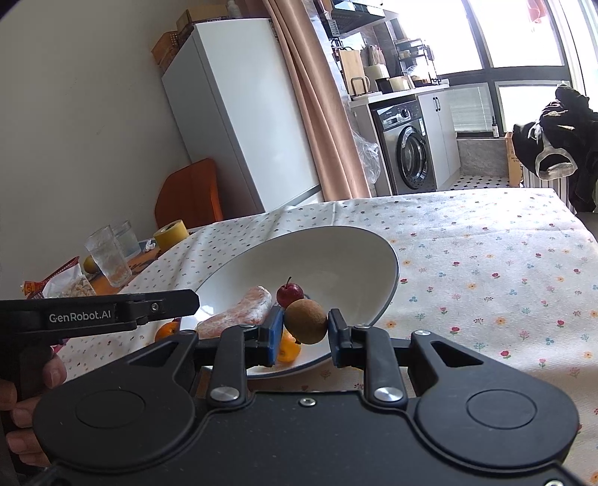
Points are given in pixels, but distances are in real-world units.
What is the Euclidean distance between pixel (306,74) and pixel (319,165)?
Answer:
Straight line: 42.5cm.
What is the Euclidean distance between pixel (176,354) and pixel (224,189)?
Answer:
Straight line: 121.4cm.
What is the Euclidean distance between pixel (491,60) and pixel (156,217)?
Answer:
Straight line: 280.2cm.
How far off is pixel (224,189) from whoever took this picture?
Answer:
Depth: 120.2cm.
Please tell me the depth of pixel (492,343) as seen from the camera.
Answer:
Somewhere near 15.2cm.
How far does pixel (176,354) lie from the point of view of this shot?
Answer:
I'd say 7.3cm.
